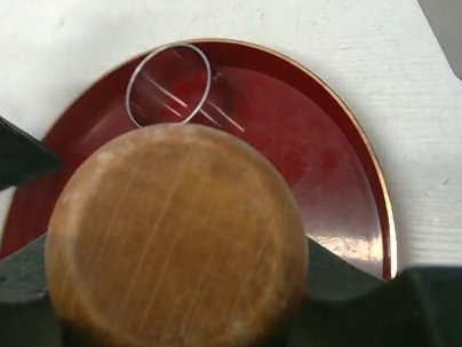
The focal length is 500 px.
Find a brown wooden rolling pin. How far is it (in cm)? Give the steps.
Position in the image: (176, 251)
Endpoints: (46, 259), (307, 259)
Size in the image = 307 - 46 = 261 px
True size ≈ 3.8 cm
Distance from the camera = focal length * true size / size in the image = 500 * 3.8 / 261 = 7.3 cm
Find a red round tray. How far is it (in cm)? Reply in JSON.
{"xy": [297, 120], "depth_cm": 33.4}
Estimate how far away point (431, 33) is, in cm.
31.0
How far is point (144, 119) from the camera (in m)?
0.382
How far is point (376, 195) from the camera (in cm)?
28.2
